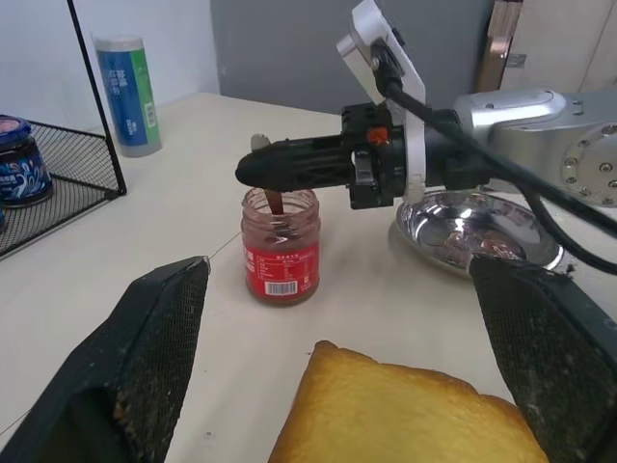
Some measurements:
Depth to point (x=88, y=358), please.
0.059 meters
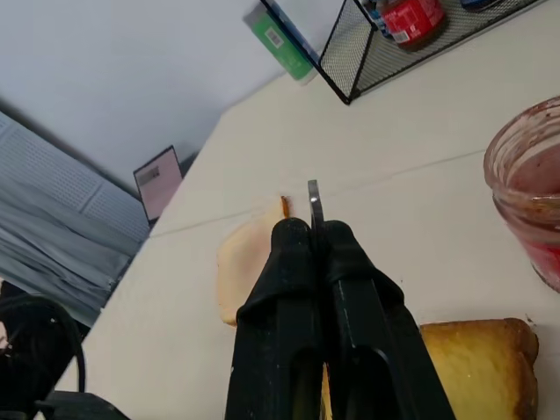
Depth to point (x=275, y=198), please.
0.400 meters
